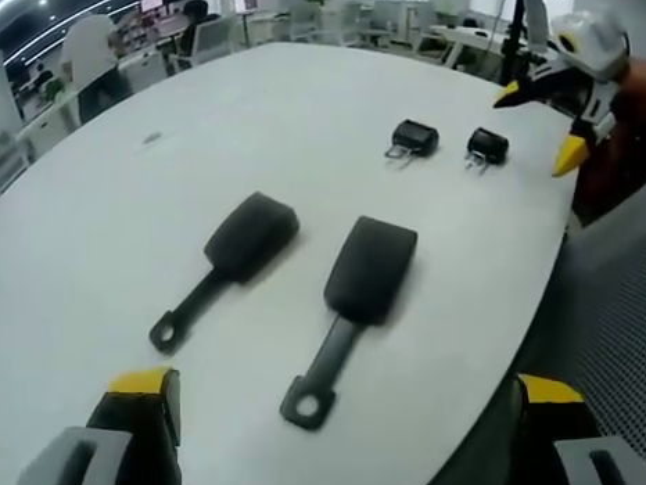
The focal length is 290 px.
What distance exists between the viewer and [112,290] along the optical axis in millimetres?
216

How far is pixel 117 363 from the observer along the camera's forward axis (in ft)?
0.543

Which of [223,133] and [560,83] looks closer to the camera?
[560,83]

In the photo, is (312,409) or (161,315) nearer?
(312,409)

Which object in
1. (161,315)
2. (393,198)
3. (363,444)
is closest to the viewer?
(363,444)

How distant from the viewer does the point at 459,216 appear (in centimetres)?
25.8

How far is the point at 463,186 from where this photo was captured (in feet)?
0.947

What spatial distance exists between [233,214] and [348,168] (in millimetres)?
141

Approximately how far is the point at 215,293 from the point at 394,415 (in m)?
0.152

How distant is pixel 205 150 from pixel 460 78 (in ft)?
1.886

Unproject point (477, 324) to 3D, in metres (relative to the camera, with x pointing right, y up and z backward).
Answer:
(0.111, -0.061, -0.187)

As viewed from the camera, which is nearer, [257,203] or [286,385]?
[286,385]

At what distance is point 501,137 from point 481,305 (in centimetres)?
24.8

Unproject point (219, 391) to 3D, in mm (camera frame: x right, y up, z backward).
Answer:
(-65, -93, -159)

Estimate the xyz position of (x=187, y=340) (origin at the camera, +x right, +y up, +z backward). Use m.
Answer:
(-0.096, -0.069, -0.185)

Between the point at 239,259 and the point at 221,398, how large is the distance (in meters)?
0.103

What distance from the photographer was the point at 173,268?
0.233m

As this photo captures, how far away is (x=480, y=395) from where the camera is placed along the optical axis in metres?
0.153

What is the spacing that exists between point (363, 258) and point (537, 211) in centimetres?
22.0

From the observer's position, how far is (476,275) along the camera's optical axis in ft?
0.705

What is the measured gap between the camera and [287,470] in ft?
0.419

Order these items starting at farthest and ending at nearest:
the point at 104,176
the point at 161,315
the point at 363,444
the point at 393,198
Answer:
the point at 104,176, the point at 393,198, the point at 161,315, the point at 363,444

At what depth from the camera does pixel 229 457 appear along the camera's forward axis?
13.0 centimetres
